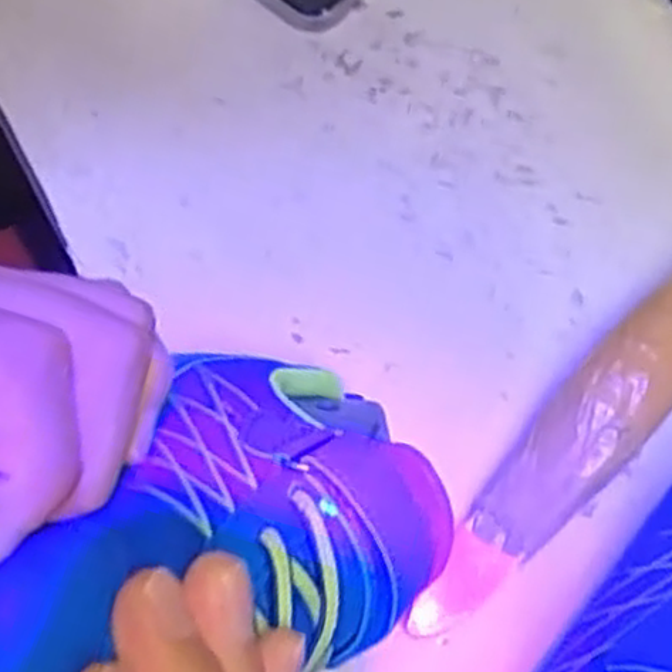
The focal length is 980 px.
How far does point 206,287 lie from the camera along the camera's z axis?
1.209 feet

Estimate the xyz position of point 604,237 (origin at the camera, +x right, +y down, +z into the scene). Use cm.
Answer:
(9.9, -3.7, 35.9)

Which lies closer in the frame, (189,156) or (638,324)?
(638,324)

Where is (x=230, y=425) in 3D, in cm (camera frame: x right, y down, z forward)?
(-2.8, 2.3, 26.3)

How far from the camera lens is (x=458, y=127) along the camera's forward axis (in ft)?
1.228

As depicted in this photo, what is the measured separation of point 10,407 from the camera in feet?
0.601

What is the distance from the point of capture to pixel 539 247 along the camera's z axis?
0.361 m

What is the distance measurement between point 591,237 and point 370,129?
9.4 cm

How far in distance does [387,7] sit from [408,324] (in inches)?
5.27

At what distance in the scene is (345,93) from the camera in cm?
38.3

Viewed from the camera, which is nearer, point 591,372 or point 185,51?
point 591,372

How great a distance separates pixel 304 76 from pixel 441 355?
126 millimetres

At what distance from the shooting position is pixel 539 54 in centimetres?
37.7

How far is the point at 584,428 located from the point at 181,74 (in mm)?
206

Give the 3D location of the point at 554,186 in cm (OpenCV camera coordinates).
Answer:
(8.3, -5.7, 36.5)

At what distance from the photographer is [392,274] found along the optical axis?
0.362 meters

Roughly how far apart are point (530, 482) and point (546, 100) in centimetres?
14.8

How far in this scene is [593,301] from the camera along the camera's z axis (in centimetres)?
35.4

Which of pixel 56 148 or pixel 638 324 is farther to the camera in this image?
pixel 56 148

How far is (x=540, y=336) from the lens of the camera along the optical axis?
356 mm

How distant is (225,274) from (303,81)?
0.086m
